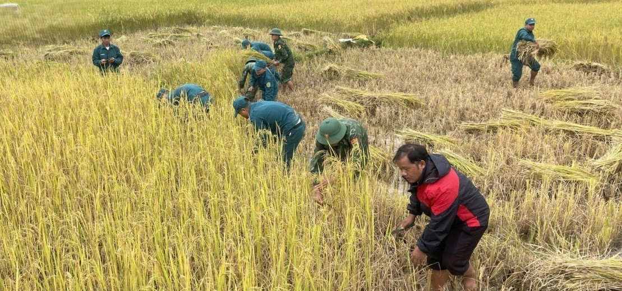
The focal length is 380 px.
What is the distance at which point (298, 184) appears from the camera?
2.90m

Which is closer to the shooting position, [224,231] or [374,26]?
[224,231]

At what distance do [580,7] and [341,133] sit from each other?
12481mm

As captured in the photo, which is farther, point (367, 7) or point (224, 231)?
point (367, 7)

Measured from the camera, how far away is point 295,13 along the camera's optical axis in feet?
42.1

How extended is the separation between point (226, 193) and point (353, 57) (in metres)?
6.49

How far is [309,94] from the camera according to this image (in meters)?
6.41

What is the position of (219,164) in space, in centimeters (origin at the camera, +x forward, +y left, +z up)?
(328, 79, -16)

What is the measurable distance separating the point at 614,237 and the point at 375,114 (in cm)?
325

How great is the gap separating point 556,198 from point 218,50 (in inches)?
286

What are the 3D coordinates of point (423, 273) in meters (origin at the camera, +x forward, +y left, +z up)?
(2.38, -0.70, -0.79)

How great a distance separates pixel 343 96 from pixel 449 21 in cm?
672

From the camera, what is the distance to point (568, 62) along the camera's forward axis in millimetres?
7449

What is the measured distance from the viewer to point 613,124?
430cm

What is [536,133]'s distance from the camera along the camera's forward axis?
4.14 m

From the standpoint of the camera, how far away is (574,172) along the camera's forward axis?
10.9 ft

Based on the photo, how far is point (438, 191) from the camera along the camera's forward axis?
200 centimetres

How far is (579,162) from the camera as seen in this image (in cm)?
357

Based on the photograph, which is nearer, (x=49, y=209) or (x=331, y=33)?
(x=49, y=209)

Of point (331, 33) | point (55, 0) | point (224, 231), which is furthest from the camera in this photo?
point (55, 0)

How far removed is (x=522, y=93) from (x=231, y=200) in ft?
16.5

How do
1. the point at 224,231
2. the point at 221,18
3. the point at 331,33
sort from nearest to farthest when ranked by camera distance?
the point at 224,231, the point at 331,33, the point at 221,18

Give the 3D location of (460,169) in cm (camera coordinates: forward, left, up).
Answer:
(360, -141, -23)
